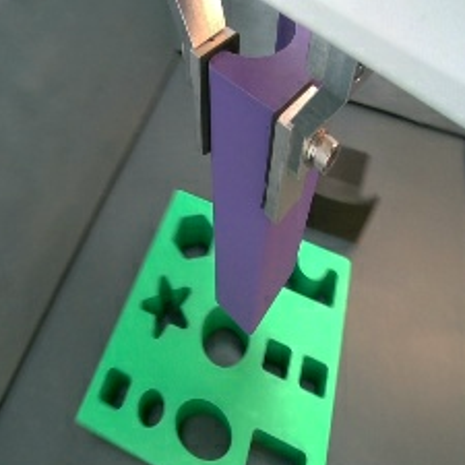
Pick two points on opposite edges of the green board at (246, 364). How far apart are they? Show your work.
True size ~ 22.9 cm
Edge pixels: (123, 313), (333, 400)
Size in the image = sqrt((333 - 123)**2 + (400 - 313)**2) = 227 px
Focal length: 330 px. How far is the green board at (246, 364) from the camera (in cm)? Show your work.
Distance = focal length * true size / size in the image = 330 * 22.9 / 227 = 33.3 cm
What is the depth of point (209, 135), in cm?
15.3
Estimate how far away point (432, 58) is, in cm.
6.2
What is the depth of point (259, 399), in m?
0.318
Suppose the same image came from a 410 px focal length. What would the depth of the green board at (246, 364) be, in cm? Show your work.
Distance = focal length * true size / size in the image = 410 * 22.9 / 227 = 41.4 cm
